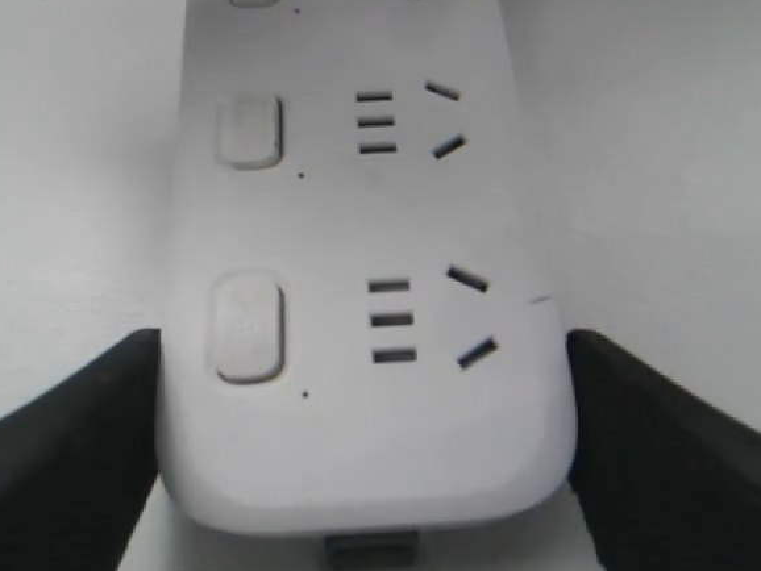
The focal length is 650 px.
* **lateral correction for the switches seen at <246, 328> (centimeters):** left by 2.1
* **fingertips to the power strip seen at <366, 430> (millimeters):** 20
